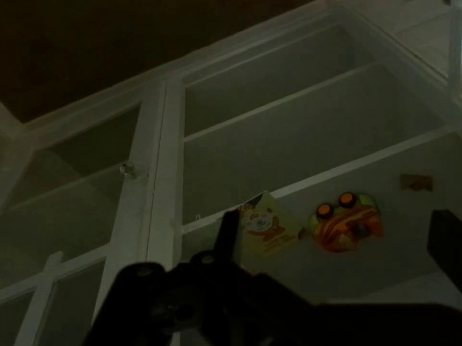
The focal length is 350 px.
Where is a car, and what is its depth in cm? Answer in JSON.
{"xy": [346, 223], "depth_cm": 57.8}
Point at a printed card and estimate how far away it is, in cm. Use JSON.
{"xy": [269, 226], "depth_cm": 62.0}
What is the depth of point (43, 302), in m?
0.539
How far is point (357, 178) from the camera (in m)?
0.583
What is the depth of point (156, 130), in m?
0.793
